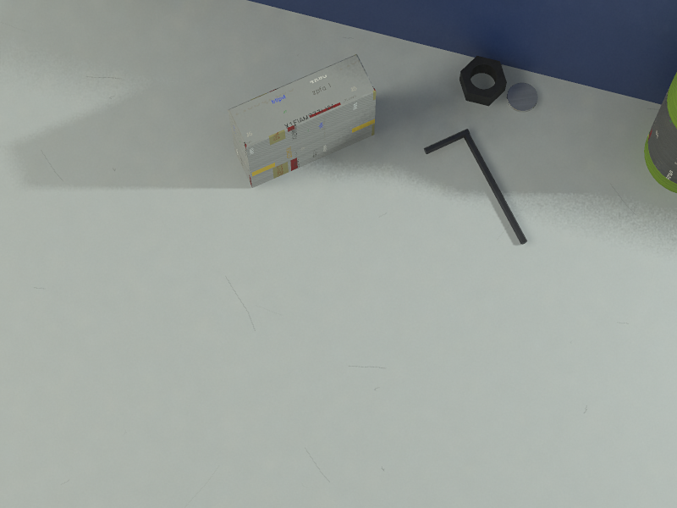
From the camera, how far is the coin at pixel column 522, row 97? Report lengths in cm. 109.8
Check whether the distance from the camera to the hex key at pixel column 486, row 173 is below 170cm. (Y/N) Y.
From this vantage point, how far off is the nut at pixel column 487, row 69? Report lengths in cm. 109.8
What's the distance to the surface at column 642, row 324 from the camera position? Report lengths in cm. 105.6
